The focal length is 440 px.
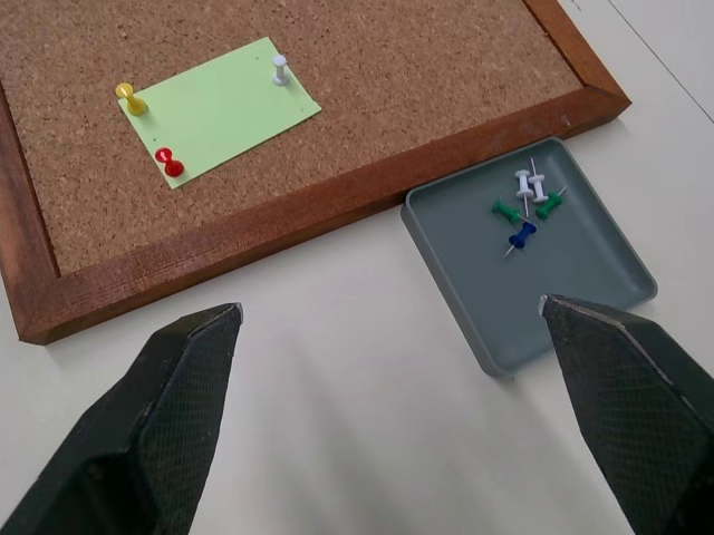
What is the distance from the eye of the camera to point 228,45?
210mm

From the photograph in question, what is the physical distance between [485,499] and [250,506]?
0.284 feet

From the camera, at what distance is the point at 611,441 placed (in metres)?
0.075

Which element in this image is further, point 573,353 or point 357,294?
point 357,294

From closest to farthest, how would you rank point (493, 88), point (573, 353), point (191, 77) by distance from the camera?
point (573, 353) → point (191, 77) → point (493, 88)

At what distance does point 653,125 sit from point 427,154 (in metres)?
0.134

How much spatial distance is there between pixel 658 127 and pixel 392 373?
20.0cm

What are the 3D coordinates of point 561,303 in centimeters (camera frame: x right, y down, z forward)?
(4.6, 0.7, 9.5)

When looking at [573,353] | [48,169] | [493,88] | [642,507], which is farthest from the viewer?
[493,88]

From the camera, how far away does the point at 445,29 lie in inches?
9.05

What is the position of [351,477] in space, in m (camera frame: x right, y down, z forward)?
(0.000, 0.076, 0.160)

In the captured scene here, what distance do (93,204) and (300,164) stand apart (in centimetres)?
8.7

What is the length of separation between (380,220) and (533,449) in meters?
0.113

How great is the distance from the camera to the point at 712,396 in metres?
0.060

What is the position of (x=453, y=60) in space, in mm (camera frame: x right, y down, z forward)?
(53, -107, 224)

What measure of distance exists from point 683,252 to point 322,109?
0.189 meters

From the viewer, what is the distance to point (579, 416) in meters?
0.087

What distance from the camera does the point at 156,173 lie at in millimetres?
185

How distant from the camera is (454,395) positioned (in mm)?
175

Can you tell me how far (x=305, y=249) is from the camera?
7.31 inches

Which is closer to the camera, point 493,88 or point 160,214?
point 160,214

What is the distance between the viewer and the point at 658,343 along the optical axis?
0.070 meters

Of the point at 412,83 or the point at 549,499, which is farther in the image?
the point at 412,83
